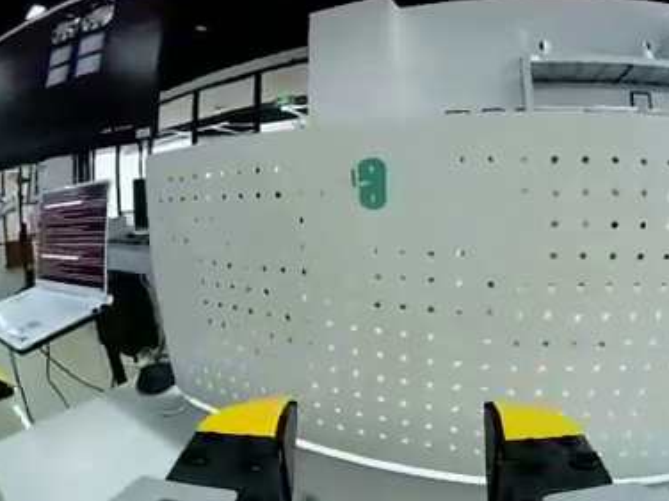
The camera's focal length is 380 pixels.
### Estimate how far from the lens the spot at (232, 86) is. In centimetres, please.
417 centimetres.

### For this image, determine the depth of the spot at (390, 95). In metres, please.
2.62 metres.

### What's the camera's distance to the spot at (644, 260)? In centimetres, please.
22 centimetres.

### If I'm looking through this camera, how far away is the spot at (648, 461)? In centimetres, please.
24 centimetres.

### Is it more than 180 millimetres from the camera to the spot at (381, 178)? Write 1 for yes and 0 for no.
1

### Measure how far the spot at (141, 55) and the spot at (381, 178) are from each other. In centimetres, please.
54 centimetres.

